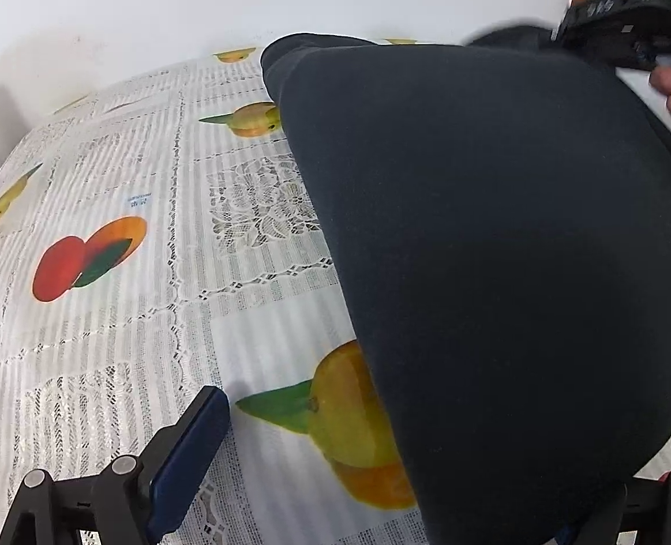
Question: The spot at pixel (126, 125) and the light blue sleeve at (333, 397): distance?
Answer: I don't see any light blue sleeve in this image.

Question: Quick one: the spot at pixel (590, 309) or the spot at pixel (158, 183), which is farther out from the camera?
Answer: I think the spot at pixel (158, 183).

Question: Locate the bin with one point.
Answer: I can't spot any bin.

Question: Give the pixel coordinates of the folded dark navy fleece garment.
Answer: (506, 270)

Question: Can you see the fruit-print tablecloth?
Answer: Yep.

